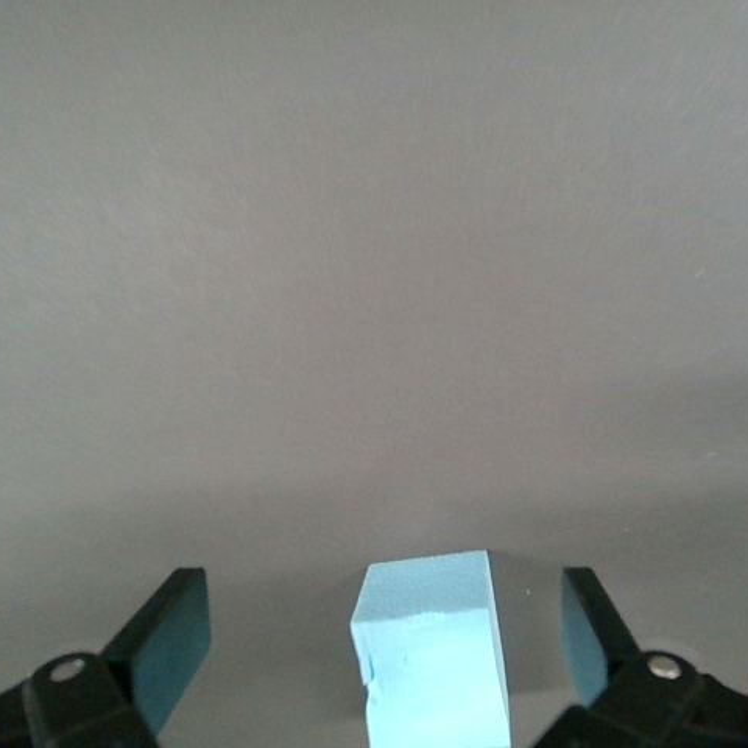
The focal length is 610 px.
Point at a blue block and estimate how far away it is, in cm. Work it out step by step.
Location: (432, 656)
Endpoints: (359, 665), (500, 648)
Span in pixels = sqrt((500 - 359)^2 + (665 - 648)^2) = 142 px
Real span: about 5.8 cm
Depth = focal length * real span / span in pixels = 610 * 5.8 / 142 = 24.9 cm
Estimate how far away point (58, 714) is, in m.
0.09
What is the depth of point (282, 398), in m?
0.29
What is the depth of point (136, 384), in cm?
29.5
